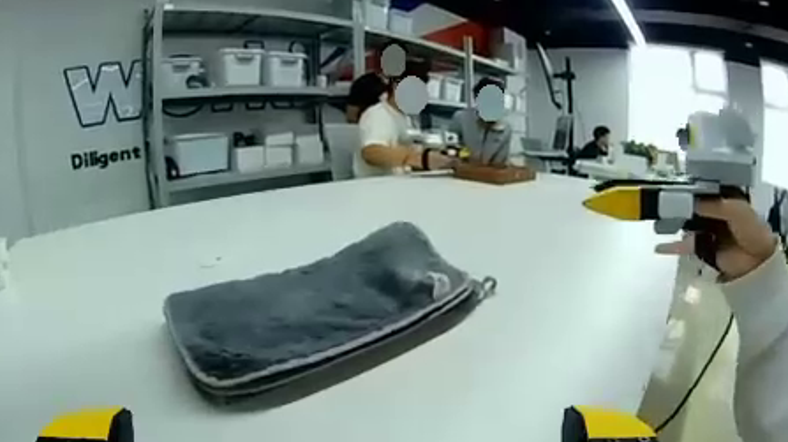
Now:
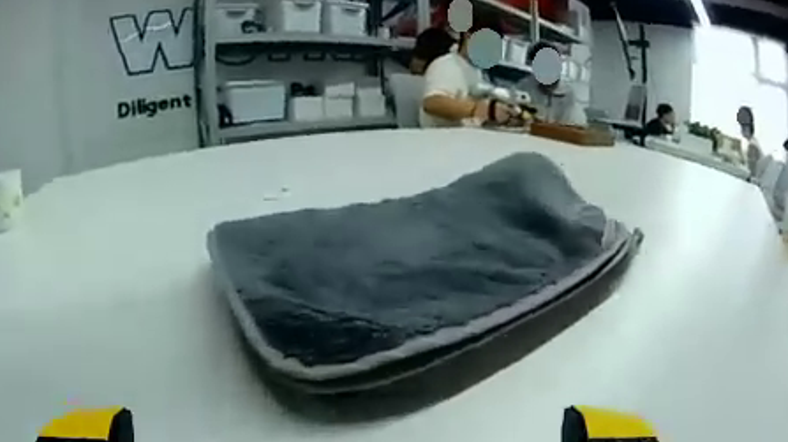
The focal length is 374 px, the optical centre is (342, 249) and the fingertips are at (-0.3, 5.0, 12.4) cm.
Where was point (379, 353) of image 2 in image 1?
[255, 372]
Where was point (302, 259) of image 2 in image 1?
[223, 317]
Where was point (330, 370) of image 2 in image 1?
[230, 381]
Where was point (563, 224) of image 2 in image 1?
[404, 284]
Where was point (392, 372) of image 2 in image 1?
[263, 383]
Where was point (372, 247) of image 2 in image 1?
[270, 307]
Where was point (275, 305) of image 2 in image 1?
[203, 349]
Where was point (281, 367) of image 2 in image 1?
[206, 381]
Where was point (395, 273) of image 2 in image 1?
[276, 326]
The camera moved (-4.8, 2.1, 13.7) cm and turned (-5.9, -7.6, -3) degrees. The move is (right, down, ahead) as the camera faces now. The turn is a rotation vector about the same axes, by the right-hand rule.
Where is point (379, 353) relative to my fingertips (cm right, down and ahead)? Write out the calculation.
Same point in image 1: (255, 372)
Lens distortion: too large to triangulate
Depth ≈ 14.4 cm
Right of the camera = (x - centre x) · depth / focal length = (379 - 342) · 14.4 / 374 = 1.4 cm
Down from the camera = (y - centre y) · depth / focal length = (353 - 249) · 14.4 / 374 = 4.0 cm
From the fingertips = (right, down, depth) - fingertips = (1.4, 4.0, 14.4) - (-0.3, 5.0, 12.4) = (1.7, -1.0, 2.0) cm
Is that point where the fingertips would close? no
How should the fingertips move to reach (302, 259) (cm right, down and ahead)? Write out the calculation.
Same point in image 1: (223, 317)
Lens distortion: too large to triangulate
Depth ≈ 21.6 cm
Right of the camera = (x - centre x) · depth / focal length = (302 - 342) · 21.6 / 374 = -2.3 cm
Down from the camera = (y - centre y) · depth / focal length = (259 - 249) · 21.6 / 374 = 0.6 cm
From the fingertips = (right, down, depth) - fingertips = (-2.3, 0.6, 21.6) - (-0.3, 5.0, 12.4) = (-2.0, -4.4, 9.2) cm
Is that point where the fingertips would close? no
